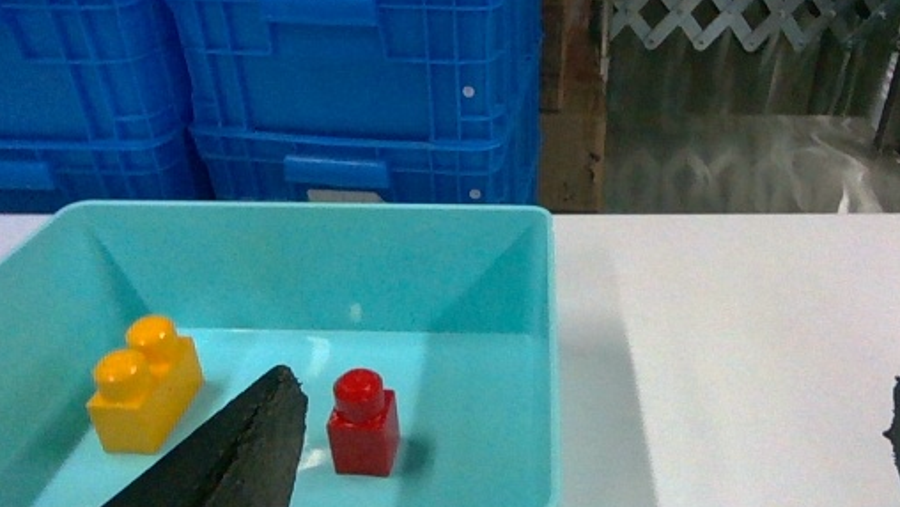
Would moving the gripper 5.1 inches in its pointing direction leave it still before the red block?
yes
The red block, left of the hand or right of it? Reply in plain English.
For the red block, it's left.
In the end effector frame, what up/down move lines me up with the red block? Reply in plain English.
It's 8.2 inches down.
